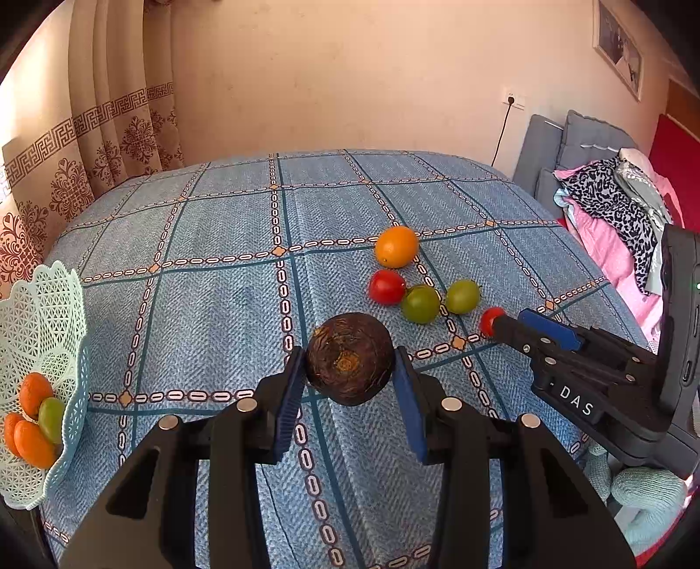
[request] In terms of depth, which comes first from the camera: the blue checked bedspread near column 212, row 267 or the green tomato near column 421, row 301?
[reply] The green tomato is the nearer one.
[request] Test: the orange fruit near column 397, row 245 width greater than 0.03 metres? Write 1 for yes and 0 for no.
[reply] 1
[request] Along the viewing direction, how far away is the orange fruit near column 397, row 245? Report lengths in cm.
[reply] 22.3 centimetres or so.
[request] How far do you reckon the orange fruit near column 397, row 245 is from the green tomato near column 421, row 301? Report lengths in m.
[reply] Around 0.058 metres, point to point.
